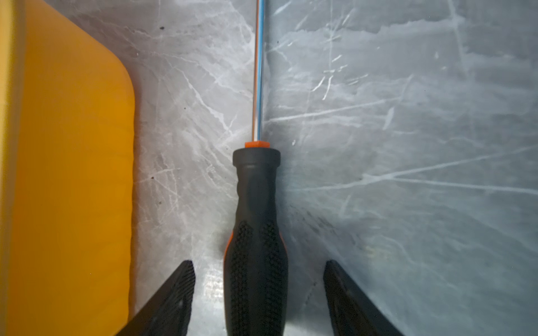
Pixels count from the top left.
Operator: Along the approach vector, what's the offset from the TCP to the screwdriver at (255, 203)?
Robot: About 0.9 cm.
